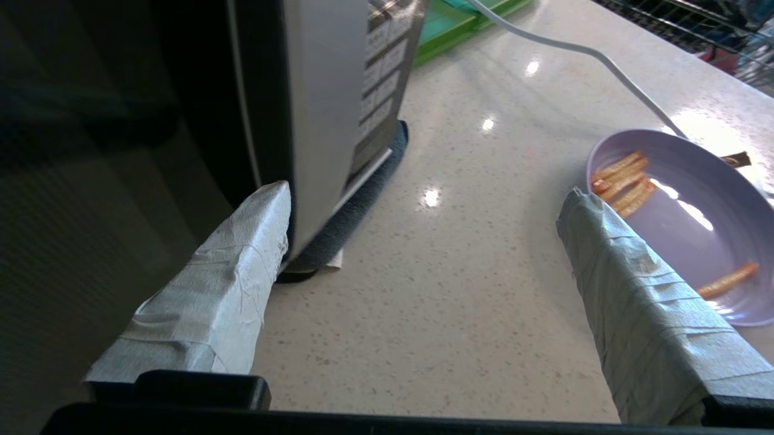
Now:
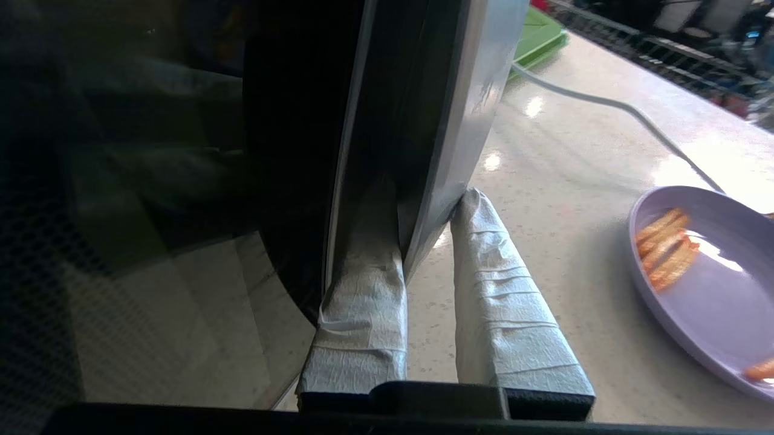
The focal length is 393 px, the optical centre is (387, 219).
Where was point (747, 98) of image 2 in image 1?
[735, 51]
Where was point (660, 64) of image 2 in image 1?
[651, 16]
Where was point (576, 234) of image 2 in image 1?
[539, 175]
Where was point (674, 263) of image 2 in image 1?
[628, 200]
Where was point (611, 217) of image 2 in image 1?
[575, 160]
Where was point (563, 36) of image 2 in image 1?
out of view
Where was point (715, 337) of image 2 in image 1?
hidden
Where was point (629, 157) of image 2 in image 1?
[598, 104]
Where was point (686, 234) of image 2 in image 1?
[643, 176]
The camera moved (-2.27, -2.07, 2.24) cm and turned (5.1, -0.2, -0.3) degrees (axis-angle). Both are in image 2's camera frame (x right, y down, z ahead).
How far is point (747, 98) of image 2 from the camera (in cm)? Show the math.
Match in image 1: (735, 51)
Lens distortion: small
Without the rotation = (735, 51) rotated by (-5.1, 0.2, 0.3) degrees = (727, 92)
Disparity in x = 727 - 747 = -20 px
Pixels from centre = 727 - 387 = 340 px
Depth = (focal length * move right - pixels from centre * move ahead) / disparity = (393 * (-2.27) - 340 * 2.24) / (-20) = (-892.11 - 761.6) / (-20) = -1653.71 / (-20) = 82.7 cm
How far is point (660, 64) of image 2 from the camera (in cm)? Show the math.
Match in image 1: (651, 16)
Lens distortion: small
Without the rotation = (651, 16) rotated by (-5.1, 0.2, 0.3) degrees = (643, 59)
Disparity in x = 643 - 660 = -17 px
Pixels from centre = 643 - 387 = 256 px
Depth = (focal length * move right - pixels from centre * move ahead) / disparity = (393 * (-2.27) - 256 * 2.24) / (-17) = (-892.11 - 573.44) / (-17) = -1465.55 / (-17) = 86.2 cm
